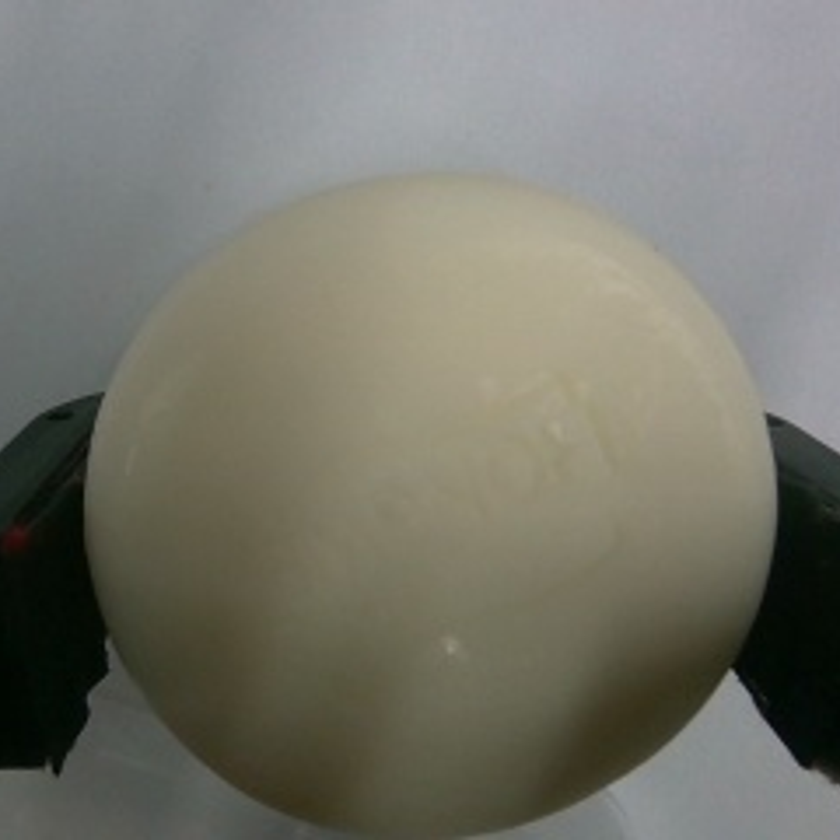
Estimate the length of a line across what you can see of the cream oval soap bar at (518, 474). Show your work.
Real size: about 6.7 cm
Edge pixels: (105, 613), (752, 397)
Size in the image = sqrt((752 - 105)^2 + (613 - 397)^2) = 682 px
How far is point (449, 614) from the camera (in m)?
0.069
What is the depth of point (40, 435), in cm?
9.3
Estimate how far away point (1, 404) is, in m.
0.104
